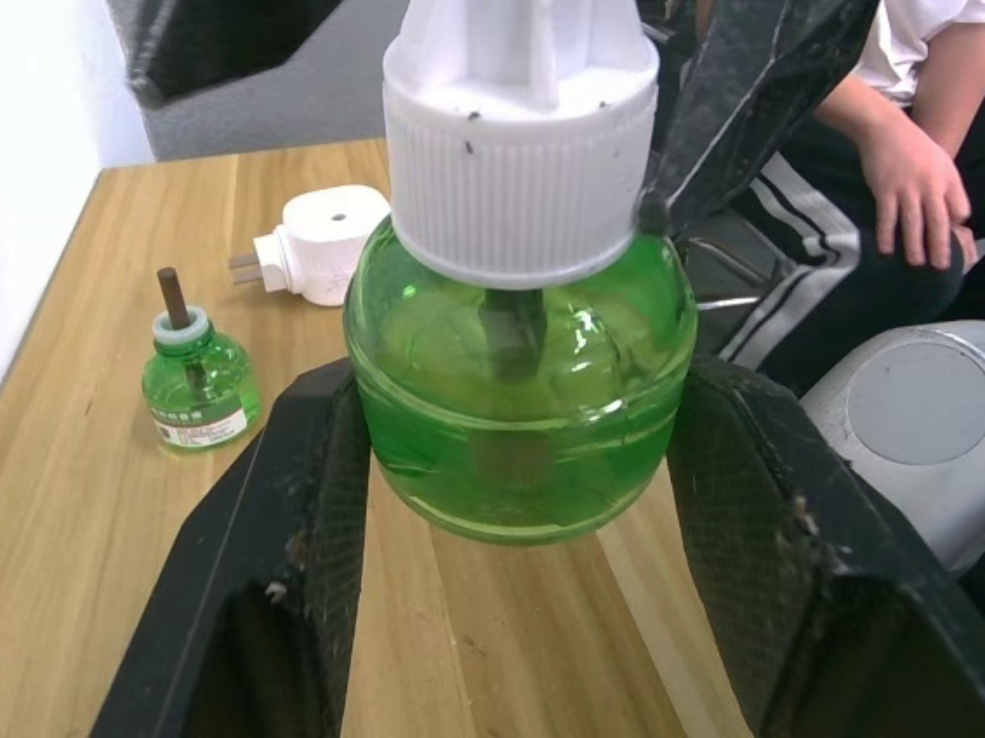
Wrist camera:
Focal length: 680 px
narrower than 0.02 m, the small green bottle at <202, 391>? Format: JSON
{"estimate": false}
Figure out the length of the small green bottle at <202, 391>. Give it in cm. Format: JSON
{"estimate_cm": 7.3}
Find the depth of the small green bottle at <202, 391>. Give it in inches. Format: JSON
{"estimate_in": 10.4}
